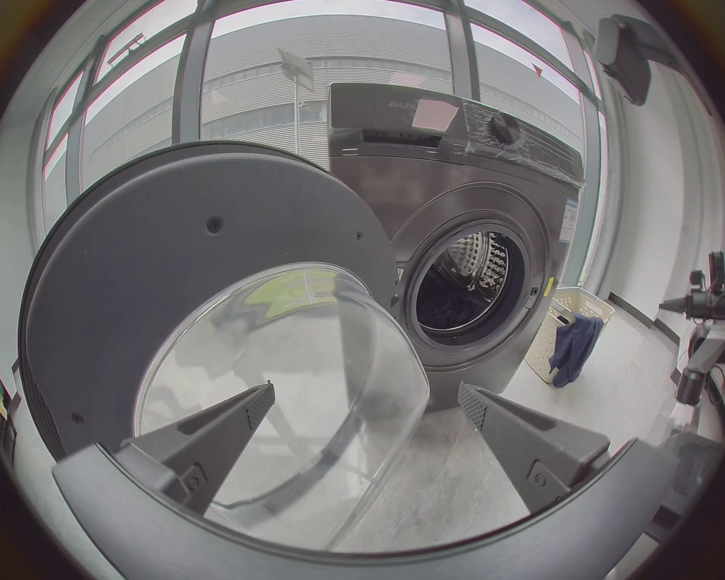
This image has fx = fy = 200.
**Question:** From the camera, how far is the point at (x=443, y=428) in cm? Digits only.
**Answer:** 53.3

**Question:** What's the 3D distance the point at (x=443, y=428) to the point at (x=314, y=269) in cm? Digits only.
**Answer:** 68.8

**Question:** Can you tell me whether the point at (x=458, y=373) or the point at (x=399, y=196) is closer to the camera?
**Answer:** point at (x=399, y=196)

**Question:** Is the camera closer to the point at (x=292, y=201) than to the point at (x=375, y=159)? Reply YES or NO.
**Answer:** YES

